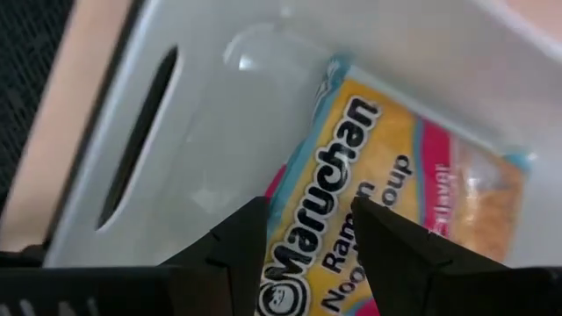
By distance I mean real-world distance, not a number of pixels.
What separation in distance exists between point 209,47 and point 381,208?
0.331 feet

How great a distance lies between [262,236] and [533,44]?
176 millimetres

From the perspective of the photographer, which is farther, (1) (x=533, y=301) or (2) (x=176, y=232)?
(2) (x=176, y=232)

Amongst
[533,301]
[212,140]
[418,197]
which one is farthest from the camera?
[212,140]

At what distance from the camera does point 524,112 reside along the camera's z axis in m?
0.160

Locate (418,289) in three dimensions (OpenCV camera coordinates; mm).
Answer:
(30, 29, 63)

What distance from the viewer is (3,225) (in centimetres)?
13.0

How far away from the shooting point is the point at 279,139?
0.141 metres

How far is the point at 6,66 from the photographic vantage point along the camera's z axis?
34.7 centimetres

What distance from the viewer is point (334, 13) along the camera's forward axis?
0.445ft

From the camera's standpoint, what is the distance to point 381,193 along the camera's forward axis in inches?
4.49

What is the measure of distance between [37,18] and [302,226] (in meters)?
0.431

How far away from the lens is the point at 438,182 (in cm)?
12.1

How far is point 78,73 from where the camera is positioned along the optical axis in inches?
4.74

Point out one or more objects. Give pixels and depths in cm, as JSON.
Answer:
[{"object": "Maruchan packet", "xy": [385, 193], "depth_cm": 11.4}]

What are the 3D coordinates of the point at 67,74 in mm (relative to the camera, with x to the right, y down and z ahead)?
(-93, -38, 121)

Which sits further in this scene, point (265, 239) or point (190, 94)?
point (190, 94)
